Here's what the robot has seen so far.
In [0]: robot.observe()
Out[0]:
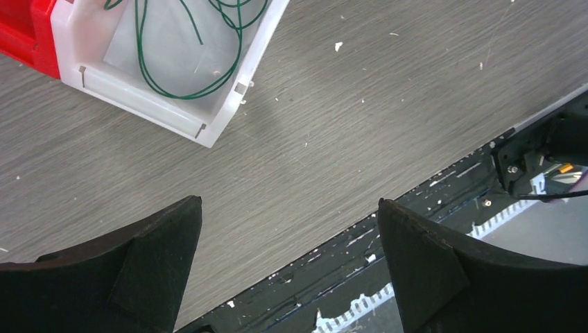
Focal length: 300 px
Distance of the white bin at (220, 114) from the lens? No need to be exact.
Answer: approx. 225 millimeters
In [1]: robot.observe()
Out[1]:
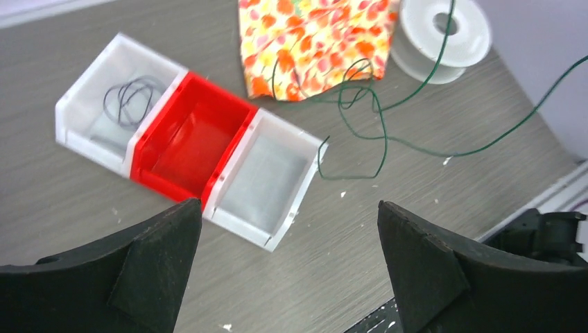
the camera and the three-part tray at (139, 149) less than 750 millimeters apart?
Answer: yes
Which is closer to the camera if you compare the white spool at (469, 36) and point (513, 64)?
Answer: the white spool at (469, 36)
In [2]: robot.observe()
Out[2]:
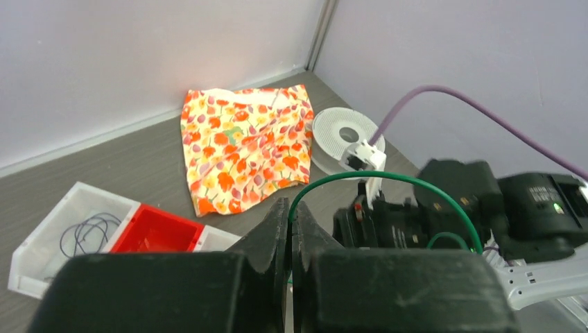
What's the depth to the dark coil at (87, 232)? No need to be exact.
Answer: approx. 550 millimeters
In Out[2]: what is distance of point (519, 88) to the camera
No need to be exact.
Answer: approx. 627 millimeters
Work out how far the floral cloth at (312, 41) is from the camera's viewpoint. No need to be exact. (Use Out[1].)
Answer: approx. 577 millimeters
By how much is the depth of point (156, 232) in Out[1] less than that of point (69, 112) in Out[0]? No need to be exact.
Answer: 158 millimeters
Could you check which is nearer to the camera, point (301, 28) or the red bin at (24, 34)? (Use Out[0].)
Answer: the red bin at (24, 34)
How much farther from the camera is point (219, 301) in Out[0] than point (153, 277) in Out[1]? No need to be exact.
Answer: 242 millimeters
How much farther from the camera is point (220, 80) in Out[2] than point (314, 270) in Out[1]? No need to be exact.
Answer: 347 millimeters
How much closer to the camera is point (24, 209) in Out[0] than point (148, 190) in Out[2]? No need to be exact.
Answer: 373 millimeters
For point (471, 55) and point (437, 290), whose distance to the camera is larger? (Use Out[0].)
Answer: point (471, 55)
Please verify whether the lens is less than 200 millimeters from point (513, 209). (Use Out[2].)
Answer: no
